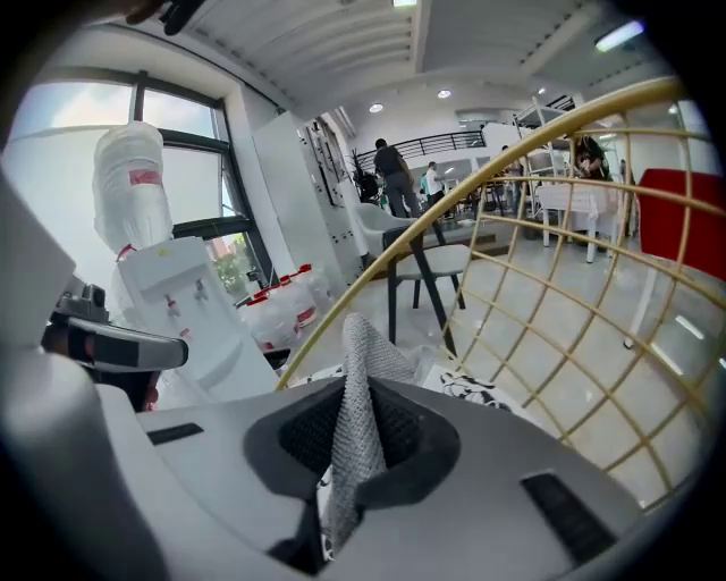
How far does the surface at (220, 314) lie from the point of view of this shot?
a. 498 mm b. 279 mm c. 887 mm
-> a
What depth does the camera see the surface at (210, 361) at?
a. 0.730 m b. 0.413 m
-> b
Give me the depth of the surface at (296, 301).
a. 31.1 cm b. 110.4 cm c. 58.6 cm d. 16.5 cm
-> b
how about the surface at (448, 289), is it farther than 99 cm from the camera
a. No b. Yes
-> b
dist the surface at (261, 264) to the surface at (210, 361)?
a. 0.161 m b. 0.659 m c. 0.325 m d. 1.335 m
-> d
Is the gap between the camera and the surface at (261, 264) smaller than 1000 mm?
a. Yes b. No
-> b
